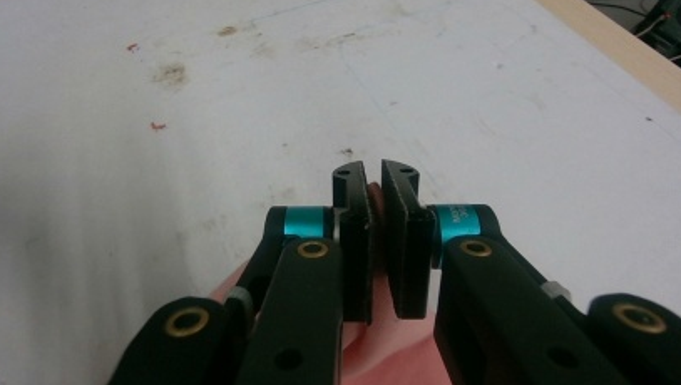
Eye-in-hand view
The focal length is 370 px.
Quick one: the point at (377,66) or the point at (313,216), which is farther out from the camera? The point at (377,66).
Camera distance of the point at (496,121), in m? 0.269 m.
How much more remote from the camera is the point at (245,126) than the point at (442,303), in m? 0.184 m.
Find the difference in distance from the camera, the point at (362,94) versus the point at (365,228). [m] 0.196 m.
Quick check: how far is the point at (365,228) from the point at (442,303), in m? 0.023 m.
How far is the point at (313,216) to the point at (496,121), in m? 0.223 m.
Straight-line distance, the point at (362,94) to the point at (245,126), in m? 0.091 m.
